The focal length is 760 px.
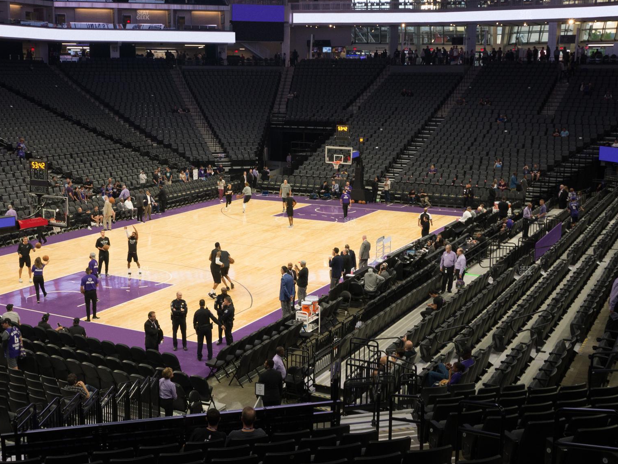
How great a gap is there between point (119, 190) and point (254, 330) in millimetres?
16668

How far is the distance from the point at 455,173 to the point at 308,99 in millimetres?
13211

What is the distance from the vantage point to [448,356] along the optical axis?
13.1 meters

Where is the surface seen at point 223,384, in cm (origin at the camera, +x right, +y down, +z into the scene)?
(-156, 276, 1374)

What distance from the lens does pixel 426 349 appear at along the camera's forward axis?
1327 cm

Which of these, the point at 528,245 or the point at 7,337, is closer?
the point at 7,337

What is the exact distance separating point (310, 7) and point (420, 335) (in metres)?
38.3

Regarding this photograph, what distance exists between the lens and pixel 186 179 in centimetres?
3566

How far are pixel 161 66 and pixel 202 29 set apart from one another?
3.61 meters

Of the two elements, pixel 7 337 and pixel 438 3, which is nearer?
pixel 7 337

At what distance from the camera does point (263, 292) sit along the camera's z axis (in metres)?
19.8

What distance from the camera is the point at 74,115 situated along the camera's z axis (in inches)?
1550

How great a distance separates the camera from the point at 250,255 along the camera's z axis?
78.3ft

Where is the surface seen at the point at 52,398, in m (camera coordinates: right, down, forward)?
(-3.68, 2.40, 10.66)

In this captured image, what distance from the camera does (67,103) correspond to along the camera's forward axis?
40.3m

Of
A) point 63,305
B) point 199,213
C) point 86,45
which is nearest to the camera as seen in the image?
point 63,305

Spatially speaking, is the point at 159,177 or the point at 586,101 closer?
the point at 159,177

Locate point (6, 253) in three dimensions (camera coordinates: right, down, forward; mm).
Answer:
(-9792, 697, 23918)

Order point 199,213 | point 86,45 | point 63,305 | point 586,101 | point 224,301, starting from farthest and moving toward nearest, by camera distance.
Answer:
1. point 86,45
2. point 586,101
3. point 199,213
4. point 63,305
5. point 224,301

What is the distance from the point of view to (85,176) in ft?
108

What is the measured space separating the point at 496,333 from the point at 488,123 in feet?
94.2

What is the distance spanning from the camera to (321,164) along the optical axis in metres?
39.4

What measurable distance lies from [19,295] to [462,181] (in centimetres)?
2206
